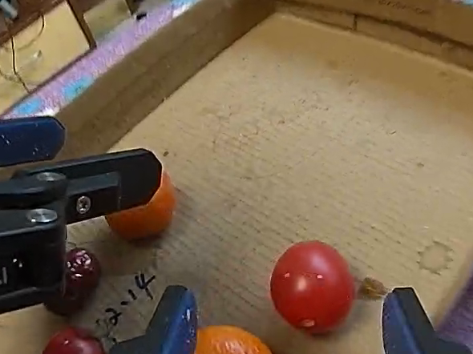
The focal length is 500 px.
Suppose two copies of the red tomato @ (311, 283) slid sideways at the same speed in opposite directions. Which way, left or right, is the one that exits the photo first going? Right
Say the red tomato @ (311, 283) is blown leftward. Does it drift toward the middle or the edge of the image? The middle
